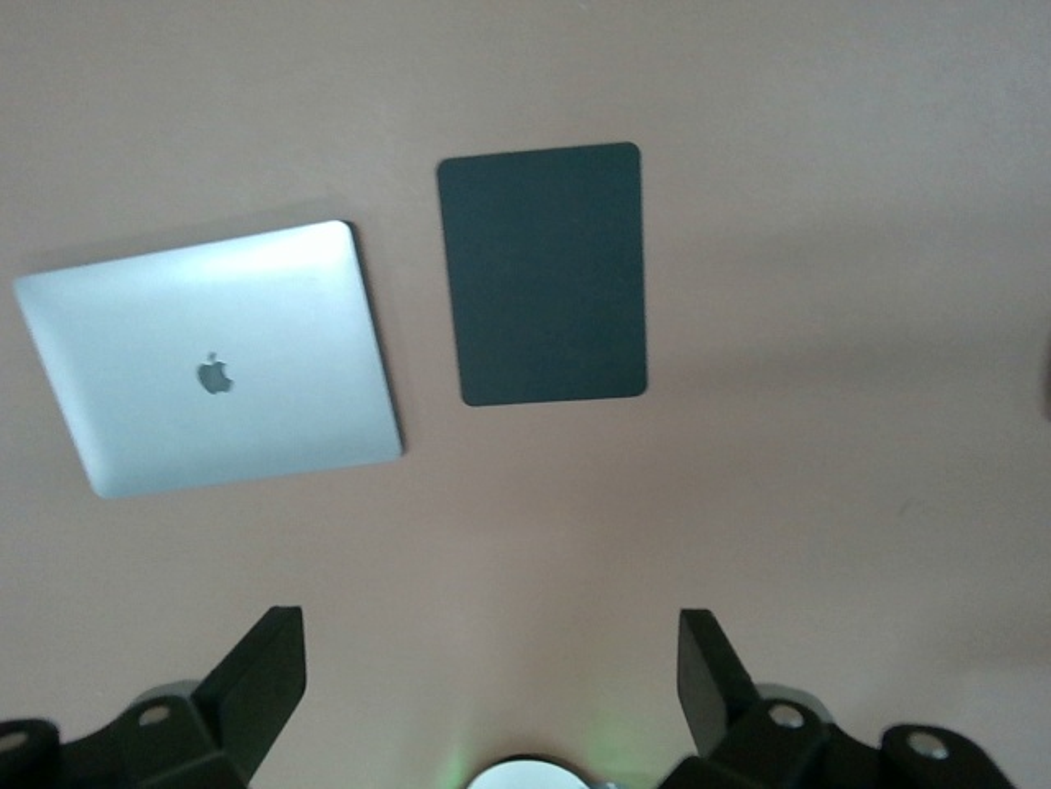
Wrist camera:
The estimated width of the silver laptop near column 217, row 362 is 21.0 centimeters.
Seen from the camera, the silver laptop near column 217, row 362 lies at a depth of 55.8 centimeters.
